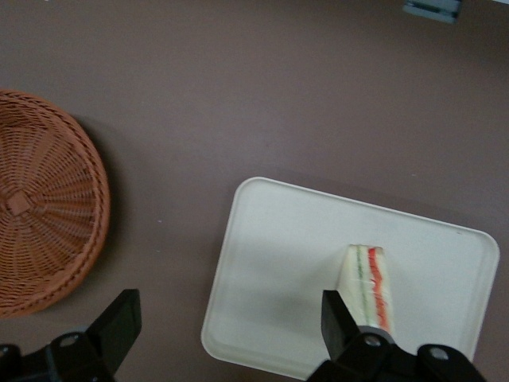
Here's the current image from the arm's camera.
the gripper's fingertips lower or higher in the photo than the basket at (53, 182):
lower
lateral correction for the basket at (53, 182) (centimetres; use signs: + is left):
27.0
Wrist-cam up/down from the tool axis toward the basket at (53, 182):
up
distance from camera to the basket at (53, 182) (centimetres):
42.9
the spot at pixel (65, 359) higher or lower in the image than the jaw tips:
lower
